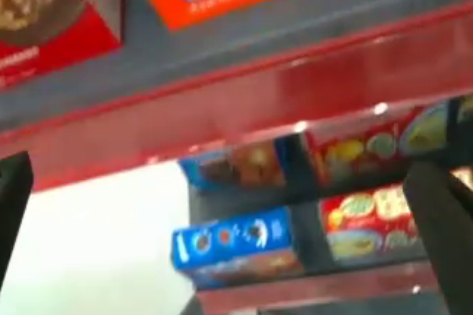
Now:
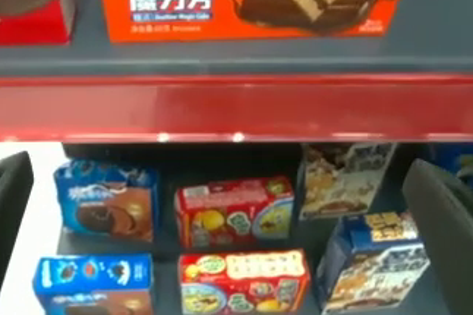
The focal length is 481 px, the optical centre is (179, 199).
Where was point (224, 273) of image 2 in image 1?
[374, 213]
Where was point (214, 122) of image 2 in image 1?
[324, 99]
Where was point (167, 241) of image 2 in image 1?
[302, 176]
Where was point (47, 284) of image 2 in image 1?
[185, 258]
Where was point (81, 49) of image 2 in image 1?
[139, 49]
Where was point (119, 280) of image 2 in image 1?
[257, 242]
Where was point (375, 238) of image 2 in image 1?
out of view
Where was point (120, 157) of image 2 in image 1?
hidden
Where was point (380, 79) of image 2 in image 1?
out of view
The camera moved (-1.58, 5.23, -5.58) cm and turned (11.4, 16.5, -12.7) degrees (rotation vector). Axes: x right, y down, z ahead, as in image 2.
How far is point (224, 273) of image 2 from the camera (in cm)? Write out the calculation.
Same point in image 1: (374, 213)
Lens distortion: small
With the camera's turn undone = (374, 213) rotated by (-11.4, -16.5, 12.7) degrees = (212, 333)
Parallax in y = 333 − 273 = 60 px
Pixels from centre = 333 − 199 = 134 px
Depth = (focal length × move down − pixels from centre × move ahead) / parallax = (481 × 5.23 − 134 × (-5.58)) / 60 = (2515.63 − (-747.72)) / 60 = 3263.35 / 60 = 54.4 cm
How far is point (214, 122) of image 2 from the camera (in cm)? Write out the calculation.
Same point in image 1: (324, 99)
Lens distortion: small
With the camera's turn undone = (324, 99) rotated by (-11.4, -16.5, 12.7) degrees = (188, 215)
Parallax in y = 215 − 122 = 93 px
Pixels from centre = 215 − 199 = 16 px
Depth = (focal length × move down − pixels from centre × move ahead) / parallax = (481 × 5.23 − 16 × (-5.58)) / 93 = (2515.63 − (-89.28)) / 93 = 2604.91 / 93 = 28.0 cm
